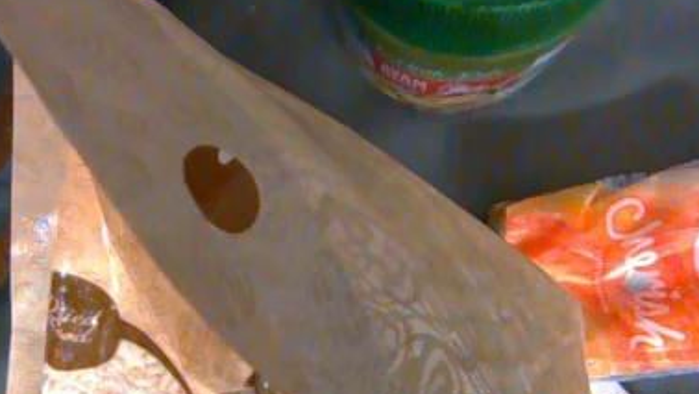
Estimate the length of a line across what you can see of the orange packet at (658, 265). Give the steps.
Actual span: about 4.9 cm
Edges: (640, 180), (680, 370)
Span in pixels = sqrt((680 - 640)^2 + (370 - 180)^2) = 194 px
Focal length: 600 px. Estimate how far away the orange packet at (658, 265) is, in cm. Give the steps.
Depth = focal length * actual span / span in pixels = 600 * 4.9 / 194 = 15.2 cm
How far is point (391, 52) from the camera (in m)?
0.13
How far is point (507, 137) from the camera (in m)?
0.18
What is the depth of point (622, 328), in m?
0.15
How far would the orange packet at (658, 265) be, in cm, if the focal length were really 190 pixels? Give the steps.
Depth = focal length * actual span / span in pixels = 190 * 4.9 / 194 = 4.8 cm
